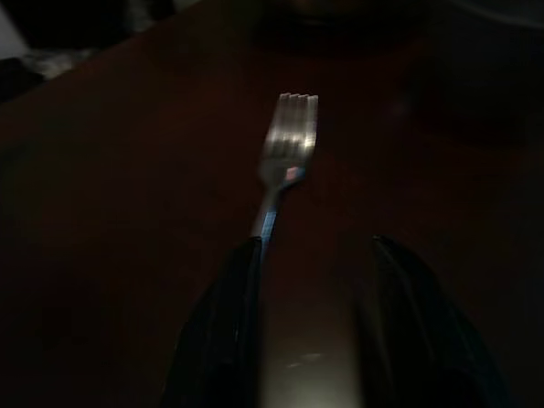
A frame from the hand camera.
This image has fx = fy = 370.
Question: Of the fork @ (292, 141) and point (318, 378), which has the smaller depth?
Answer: Between the fork @ (292, 141) and point (318, 378), the one that comes first in depth is point (318, 378).

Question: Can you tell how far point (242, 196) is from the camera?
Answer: Point (242, 196) appears at a camera distance of 16.6 centimeters.

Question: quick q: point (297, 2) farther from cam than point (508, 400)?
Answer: yep

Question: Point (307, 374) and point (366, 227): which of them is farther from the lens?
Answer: Between point (366, 227) and point (307, 374), the one that lies farther from the camera is point (366, 227).

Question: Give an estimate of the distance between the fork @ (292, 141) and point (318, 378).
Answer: The segment joining the fork @ (292, 141) and point (318, 378) has a length of 9.7 centimeters.

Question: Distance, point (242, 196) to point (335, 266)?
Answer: Point (335, 266) lies at a distance from point (242, 196) of about 5.3 centimeters.

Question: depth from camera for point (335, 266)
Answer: Looking through the camera, point (335, 266) is about 13.8 centimeters away.

